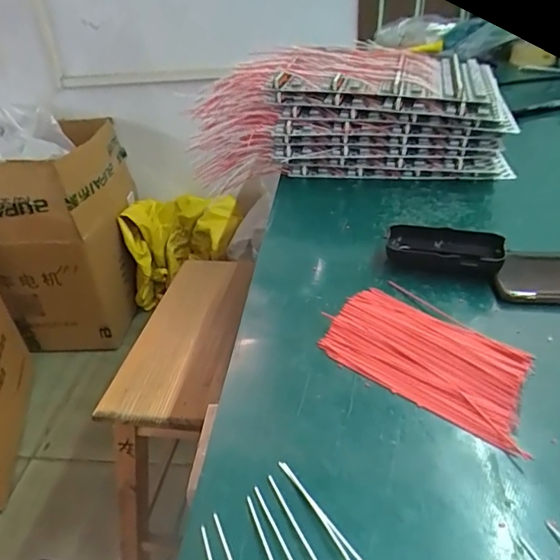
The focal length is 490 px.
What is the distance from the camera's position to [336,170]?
0.642 metres

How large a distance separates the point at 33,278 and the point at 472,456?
1.245 meters

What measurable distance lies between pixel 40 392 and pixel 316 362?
3.892 feet

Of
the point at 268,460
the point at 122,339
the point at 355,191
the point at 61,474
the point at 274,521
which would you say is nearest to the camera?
the point at 274,521

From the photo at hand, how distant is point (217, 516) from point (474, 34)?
3.224ft

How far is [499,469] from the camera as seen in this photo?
297 mm

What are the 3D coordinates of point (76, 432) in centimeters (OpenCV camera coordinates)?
(-48.5, 36.3, 116.5)

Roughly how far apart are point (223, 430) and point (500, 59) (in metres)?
0.980

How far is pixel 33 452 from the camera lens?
1150mm

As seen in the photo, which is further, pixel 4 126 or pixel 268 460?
pixel 4 126

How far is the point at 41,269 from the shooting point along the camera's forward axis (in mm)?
1260

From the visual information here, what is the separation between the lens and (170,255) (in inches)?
55.64

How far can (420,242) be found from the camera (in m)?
0.487

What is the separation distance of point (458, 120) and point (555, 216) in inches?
21.86

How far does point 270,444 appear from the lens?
0.315 meters

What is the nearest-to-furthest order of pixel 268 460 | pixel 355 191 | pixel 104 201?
pixel 268 460
pixel 355 191
pixel 104 201

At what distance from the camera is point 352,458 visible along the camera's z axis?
30.5 centimetres

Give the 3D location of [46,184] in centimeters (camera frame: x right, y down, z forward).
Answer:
(-55.6, -22.8, 116.5)

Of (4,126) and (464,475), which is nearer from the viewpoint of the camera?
(464,475)

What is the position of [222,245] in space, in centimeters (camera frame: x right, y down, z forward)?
(-15.9, -9.6, 134.5)

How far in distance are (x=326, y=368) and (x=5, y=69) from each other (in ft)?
4.636

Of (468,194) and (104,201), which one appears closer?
(468,194)

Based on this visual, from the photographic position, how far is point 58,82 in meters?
1.367
